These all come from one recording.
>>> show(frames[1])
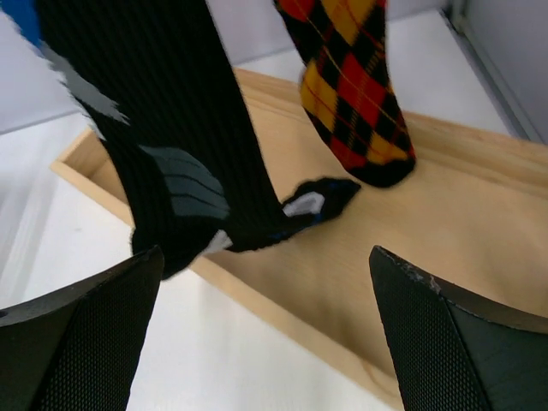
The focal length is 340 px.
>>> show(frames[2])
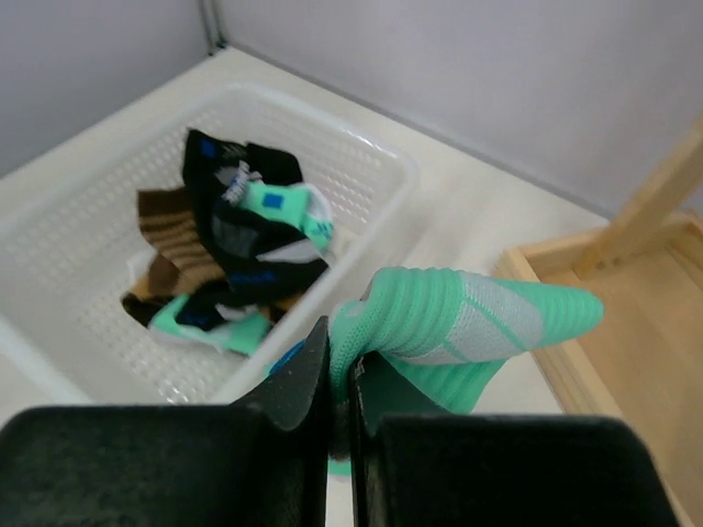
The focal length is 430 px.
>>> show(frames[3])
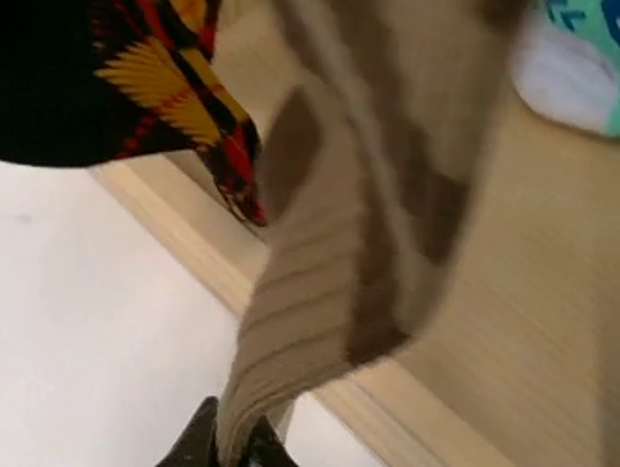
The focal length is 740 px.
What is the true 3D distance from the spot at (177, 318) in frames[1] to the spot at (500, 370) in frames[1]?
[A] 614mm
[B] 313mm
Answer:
B
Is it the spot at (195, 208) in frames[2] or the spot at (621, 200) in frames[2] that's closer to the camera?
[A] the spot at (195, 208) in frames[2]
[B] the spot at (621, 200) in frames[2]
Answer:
A
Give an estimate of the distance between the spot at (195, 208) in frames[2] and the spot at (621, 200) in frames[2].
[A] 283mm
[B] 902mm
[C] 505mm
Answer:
C
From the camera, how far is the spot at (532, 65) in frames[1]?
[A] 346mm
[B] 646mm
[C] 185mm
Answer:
A
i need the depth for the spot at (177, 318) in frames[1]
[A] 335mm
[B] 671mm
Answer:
A
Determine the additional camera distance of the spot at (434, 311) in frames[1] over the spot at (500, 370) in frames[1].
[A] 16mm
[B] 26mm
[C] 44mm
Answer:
B
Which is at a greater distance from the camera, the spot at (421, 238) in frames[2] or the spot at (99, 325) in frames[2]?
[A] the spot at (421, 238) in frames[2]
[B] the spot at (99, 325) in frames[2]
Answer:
A
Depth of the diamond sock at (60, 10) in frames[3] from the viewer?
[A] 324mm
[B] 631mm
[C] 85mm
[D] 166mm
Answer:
D
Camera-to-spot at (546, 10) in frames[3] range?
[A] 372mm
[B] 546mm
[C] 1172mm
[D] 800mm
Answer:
A
